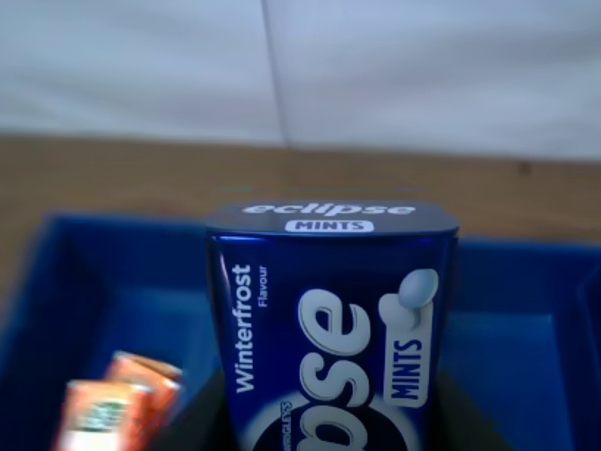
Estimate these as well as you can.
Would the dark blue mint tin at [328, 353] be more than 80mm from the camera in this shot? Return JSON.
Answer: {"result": false}
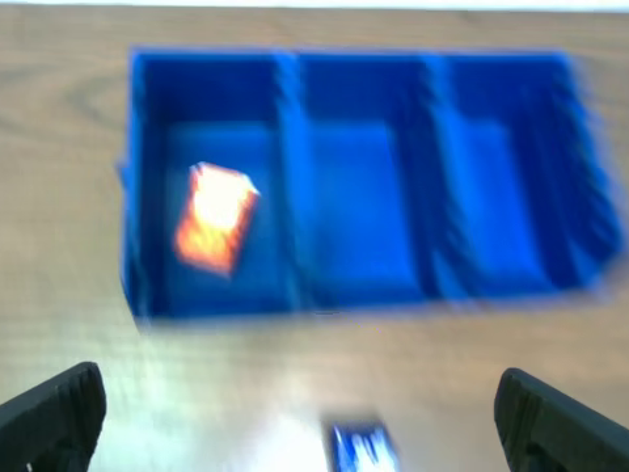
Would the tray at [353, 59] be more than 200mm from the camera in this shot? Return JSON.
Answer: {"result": true}
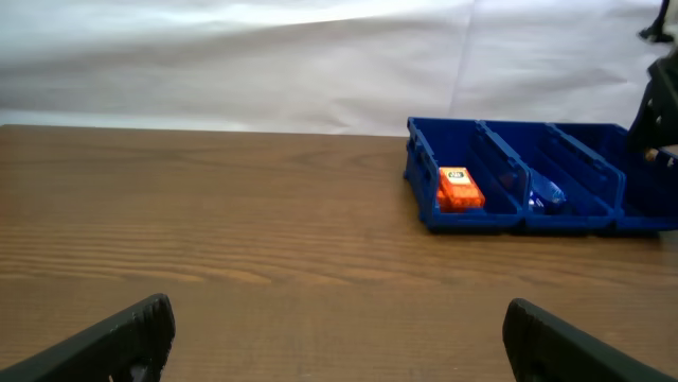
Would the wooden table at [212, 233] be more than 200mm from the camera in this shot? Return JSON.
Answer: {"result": true}
